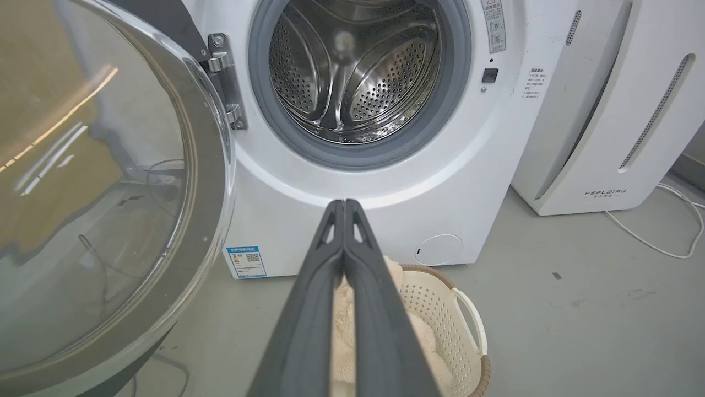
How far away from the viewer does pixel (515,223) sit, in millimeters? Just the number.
843
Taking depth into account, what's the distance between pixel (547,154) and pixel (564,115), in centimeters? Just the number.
12.6
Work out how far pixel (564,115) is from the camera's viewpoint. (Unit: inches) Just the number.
28.1
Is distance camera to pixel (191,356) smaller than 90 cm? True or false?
True.
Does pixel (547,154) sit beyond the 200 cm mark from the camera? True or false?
False.
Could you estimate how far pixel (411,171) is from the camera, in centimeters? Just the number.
52.1
